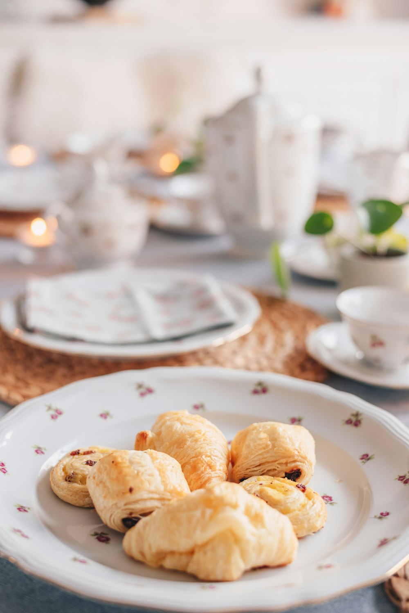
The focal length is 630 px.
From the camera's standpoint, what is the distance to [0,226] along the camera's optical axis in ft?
4.46

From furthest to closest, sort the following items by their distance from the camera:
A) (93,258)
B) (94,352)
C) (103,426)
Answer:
(93,258) → (94,352) → (103,426)

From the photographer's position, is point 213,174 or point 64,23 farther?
point 64,23

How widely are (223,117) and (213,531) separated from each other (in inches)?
34.4

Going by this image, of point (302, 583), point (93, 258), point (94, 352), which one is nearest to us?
point (302, 583)

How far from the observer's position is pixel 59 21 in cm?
339

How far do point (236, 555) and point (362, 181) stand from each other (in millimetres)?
1015

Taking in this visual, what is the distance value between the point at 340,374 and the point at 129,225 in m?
0.52

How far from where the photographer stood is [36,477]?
0.57 metres

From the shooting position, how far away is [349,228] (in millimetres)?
1221

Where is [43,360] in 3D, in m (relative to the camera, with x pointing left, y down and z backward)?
(0.22, 0.07, -0.84)

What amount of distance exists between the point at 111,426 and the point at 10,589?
0.67ft

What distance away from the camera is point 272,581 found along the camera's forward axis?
0.44 metres

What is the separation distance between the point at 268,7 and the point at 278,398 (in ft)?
12.4

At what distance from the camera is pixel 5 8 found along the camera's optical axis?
3.40 meters

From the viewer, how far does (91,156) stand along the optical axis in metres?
1.66

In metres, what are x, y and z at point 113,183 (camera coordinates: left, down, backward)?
(0.23, -0.32, -1.62)

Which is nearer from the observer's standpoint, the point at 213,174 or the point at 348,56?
the point at 213,174

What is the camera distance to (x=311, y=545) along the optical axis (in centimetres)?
49

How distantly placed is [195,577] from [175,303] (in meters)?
0.58

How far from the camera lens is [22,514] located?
1.66 feet

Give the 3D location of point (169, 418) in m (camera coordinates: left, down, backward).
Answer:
(0.03, 0.11, -0.60)

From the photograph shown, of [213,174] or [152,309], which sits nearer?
[152,309]
